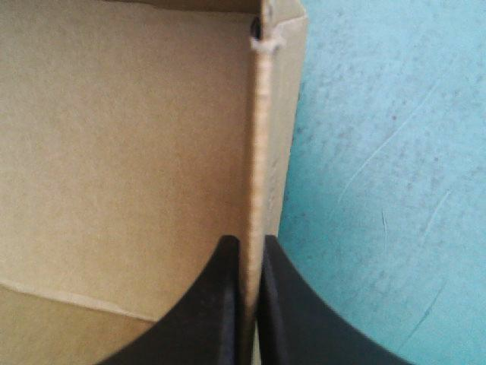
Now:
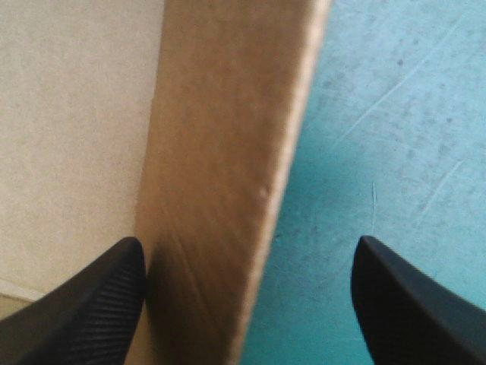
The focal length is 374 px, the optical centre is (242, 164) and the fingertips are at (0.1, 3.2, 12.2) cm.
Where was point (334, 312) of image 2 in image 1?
[359, 325]
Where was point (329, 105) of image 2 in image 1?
[343, 151]
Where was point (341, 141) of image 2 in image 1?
[354, 177]
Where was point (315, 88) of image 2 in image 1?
[332, 138]
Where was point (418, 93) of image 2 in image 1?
[409, 139]
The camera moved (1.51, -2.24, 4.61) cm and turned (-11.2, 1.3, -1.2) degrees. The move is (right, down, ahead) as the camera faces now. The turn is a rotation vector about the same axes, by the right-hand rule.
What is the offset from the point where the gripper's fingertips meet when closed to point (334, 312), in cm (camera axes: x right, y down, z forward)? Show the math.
Same point in image 1: (359, 325)
Lens distortion: small
Without the rotation = (359, 325) rotated by (11.2, -1.3, 1.2) degrees = (340, 245)
Shift in y = 245 - 312 = -67 px
Pixels from centre = 245 - 164 = 81 px
Depth = (focal length * move down - pixels from centre * move ahead) / shift = (374 * (-2.24) - 81 * 4.61) / (-67) = (-837.76 - 373.41) / (-67) = -1211.17 / (-67) = 18.1 cm
Right of the camera = (x - centre x) * depth / focal length = (334 - 242) * 18.1 / 374 = 4.5 cm
Down from the camera = (y - centre y) * depth / focal length = (312 - 164) * 18.1 / 374 = 7.2 cm
Offset = (right, down, depth) - fingertips = (4.5, 7.2, 18.1) - (0.1, 3.2, 12.2) = (4.4, 4.0, 5.9) cm
Is that point where the fingertips would close? no
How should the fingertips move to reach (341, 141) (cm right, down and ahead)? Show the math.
Same point in image 1: (354, 177)
Lens distortion: small
Without the rotation = (354, 177) rotated by (11.2, -1.3, 1.2) degrees = (347, 106)
Shift in y = 106 - 141 = -35 px
Pixels from centre = 106 - 164 = -58 px
Depth = (focal length * move down - pixels from centre * move ahead) / shift = (374 * (-2.24) - (-58) * 4.61) / (-35) = (-837.76 - (-267.38)) / (-35) = -570.38 / (-35) = 16.3 cm
Right of the camera = (x - centre x) * depth / focal length = (341 - 242) * 16.3 / 374 = 4.3 cm
Down from the camera = (y - centre y) * depth / focal length = (141 - 164) * 16.3 / 374 = -1.0 cm
Offset = (right, down, depth) - fingertips = (4.3, -1.0, 16.3) - (0.1, 3.2, 12.2) = (4.2, -4.2, 4.1) cm
Is that point where the fingertips would close? no
